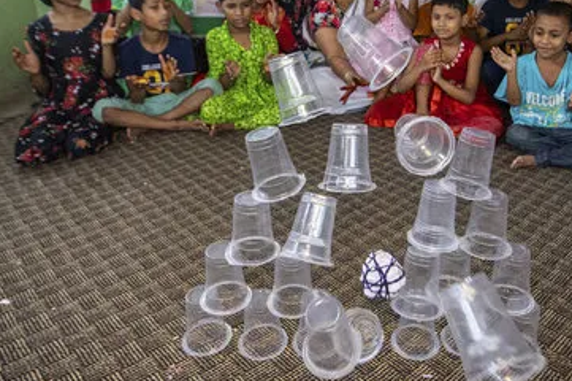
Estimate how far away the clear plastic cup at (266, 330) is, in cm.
162.4
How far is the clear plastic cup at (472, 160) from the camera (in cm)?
239.8
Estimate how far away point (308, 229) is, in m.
1.861
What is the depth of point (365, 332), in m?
1.630
